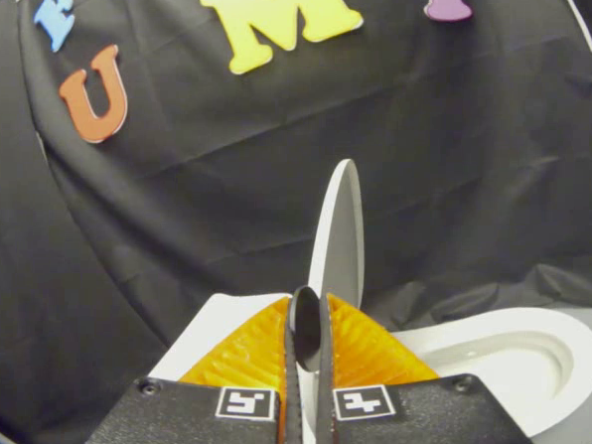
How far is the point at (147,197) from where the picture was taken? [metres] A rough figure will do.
1.04 m.
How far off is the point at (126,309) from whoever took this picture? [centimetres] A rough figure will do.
120 cm.
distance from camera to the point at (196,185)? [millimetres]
992 mm.
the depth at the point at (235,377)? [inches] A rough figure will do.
4 in.
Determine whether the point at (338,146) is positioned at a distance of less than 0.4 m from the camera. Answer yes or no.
No.
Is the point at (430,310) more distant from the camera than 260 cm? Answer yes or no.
No.
